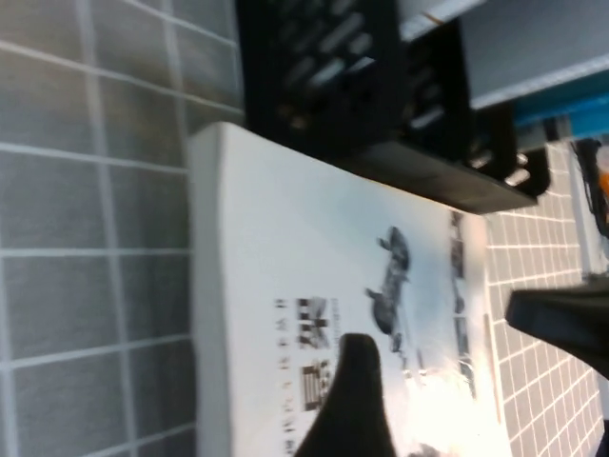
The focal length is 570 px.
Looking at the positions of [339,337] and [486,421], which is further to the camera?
[486,421]

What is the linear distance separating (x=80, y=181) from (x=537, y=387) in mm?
626

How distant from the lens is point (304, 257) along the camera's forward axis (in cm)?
25.3

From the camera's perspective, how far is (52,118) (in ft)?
0.768

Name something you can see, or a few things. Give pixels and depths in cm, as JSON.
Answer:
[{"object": "book", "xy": [286, 287], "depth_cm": 24.1}]

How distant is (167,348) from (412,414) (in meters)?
0.139

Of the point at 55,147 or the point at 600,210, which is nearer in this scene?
the point at 55,147

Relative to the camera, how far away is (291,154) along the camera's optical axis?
0.843 feet

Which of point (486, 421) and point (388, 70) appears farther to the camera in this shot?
point (486, 421)

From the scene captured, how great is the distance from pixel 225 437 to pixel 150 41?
0.191 metres

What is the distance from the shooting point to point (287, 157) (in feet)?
0.836

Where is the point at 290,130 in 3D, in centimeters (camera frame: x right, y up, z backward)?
(-0.6, 5.7, -31.2)

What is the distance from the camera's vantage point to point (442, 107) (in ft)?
1.150

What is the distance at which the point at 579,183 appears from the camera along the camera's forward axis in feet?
3.683

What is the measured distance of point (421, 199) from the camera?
14.15 inches

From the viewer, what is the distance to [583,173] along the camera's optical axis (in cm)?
116.6

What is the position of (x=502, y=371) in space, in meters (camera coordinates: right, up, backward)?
(0.214, -0.144, -0.614)

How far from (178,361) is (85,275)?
5.9 cm
